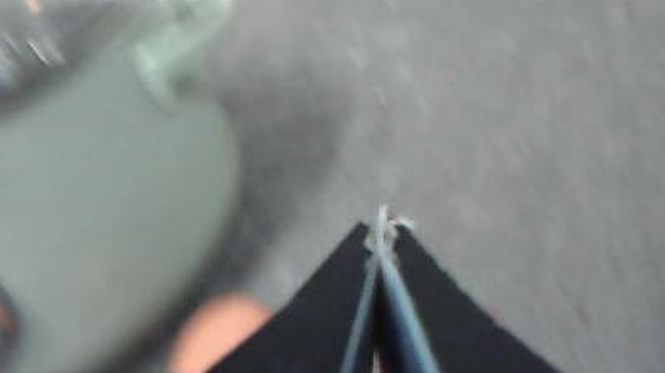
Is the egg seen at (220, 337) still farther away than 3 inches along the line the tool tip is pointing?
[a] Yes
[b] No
[a] Yes
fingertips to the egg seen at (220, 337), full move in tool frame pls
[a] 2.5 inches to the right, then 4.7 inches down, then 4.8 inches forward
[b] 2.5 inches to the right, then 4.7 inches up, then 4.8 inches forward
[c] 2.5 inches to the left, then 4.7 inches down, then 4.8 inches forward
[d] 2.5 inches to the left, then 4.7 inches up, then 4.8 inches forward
[c] 2.5 inches to the left, then 4.7 inches down, then 4.8 inches forward
